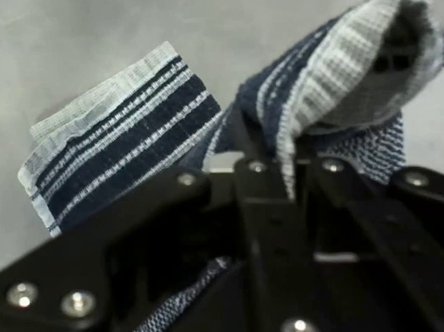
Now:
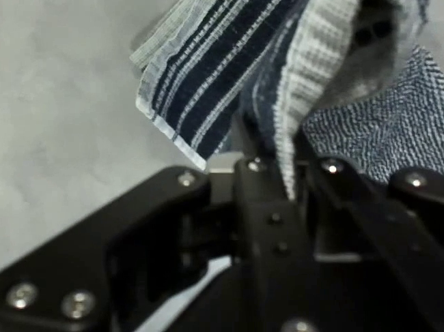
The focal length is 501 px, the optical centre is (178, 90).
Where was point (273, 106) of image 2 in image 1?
moved
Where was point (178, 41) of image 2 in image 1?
[85, 124]
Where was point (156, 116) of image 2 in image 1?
[37, 195]
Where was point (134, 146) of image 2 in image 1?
[5, 237]
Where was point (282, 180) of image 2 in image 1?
on the gripper
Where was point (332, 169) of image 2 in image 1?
on the gripper
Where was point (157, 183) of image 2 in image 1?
on the gripper
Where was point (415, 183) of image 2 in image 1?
on the gripper
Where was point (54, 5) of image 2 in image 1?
out of view
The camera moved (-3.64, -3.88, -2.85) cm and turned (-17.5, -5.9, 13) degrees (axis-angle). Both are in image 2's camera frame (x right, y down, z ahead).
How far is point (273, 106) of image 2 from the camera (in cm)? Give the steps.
Same point in image 1: it moved, so can't triangulate
Estimated depth ≈ 14.3 cm
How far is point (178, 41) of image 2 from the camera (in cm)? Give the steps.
Same point in image 1: (85, 124)
Lens distortion: small
With the camera's turn undone = (85, 124) rotated by (17.5, 5.9, -13) degrees = (129, -15)
Parallax in y = -15 - 41 = -56 px
Pixels from centre = -15 - 90 = -105 px
Depth = (focal length × move down - pixels from centre × move ahead) / parallax = (501 × (-3.88) - (-105) × (-2.85)) / (-56) = (-1943.88 - 299.25) / (-56) = -2243.13 / (-56) = 40.1 cm
